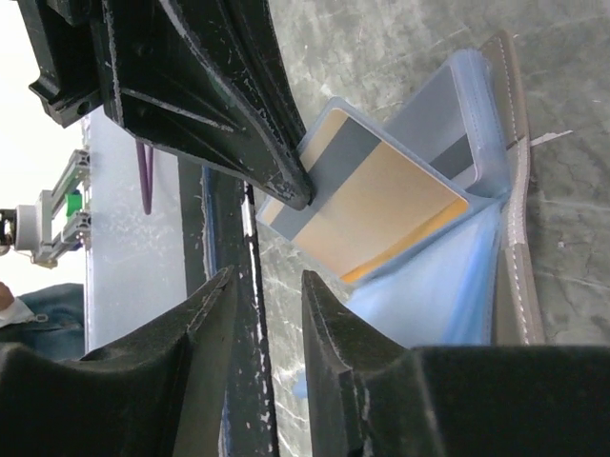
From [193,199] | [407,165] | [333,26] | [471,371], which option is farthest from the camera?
[193,199]

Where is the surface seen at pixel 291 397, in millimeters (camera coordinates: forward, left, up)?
(288, 10, -118)

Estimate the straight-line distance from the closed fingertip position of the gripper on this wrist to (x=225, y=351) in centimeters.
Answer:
3.3

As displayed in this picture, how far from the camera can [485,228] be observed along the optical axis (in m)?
0.142

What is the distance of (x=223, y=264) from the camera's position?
0.364 meters

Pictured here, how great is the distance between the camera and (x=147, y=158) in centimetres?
49.7

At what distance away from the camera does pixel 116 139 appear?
2.033 feet

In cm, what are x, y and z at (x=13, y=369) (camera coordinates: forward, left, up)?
(3.3, 2.4, -1.2)

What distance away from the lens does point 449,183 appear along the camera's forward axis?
0.136m

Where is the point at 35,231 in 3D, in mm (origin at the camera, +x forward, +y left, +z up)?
(913, 619, -8)

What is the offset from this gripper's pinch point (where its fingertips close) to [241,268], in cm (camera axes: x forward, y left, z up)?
(19.2, 3.9, -1.5)

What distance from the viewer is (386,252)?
16.8cm

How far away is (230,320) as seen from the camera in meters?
0.135

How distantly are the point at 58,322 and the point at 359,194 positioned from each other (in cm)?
104.9

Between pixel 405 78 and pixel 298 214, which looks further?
pixel 405 78

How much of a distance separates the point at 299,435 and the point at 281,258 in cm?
12.1

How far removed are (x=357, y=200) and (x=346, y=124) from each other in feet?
0.106

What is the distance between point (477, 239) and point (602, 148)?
64 mm

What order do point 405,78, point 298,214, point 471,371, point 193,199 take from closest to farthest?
point 471,371
point 298,214
point 405,78
point 193,199

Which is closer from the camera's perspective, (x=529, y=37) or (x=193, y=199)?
(x=529, y=37)

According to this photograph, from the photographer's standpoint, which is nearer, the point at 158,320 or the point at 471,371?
the point at 471,371

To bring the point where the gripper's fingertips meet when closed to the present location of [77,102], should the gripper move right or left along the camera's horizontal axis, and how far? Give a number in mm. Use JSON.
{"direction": "left", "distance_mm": 69}

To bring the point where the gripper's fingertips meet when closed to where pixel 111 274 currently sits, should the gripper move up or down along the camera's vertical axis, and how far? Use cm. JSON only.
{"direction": "down", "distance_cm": 5.3}

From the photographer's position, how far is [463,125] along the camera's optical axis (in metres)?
0.148

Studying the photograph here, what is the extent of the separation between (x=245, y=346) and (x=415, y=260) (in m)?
0.209

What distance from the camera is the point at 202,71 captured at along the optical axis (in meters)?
0.140

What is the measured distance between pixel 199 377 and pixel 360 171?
0.087m
